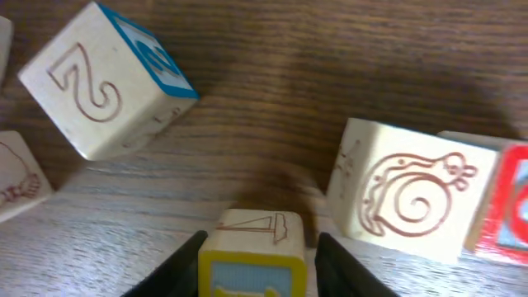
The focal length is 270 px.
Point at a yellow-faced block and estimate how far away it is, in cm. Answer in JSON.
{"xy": [252, 252], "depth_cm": 7.3}
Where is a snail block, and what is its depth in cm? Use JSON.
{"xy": [404, 194], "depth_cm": 6.6}
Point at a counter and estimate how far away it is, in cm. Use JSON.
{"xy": [271, 107], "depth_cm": 9.8}
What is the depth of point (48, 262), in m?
0.12
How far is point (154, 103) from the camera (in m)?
0.07
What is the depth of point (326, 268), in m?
0.08
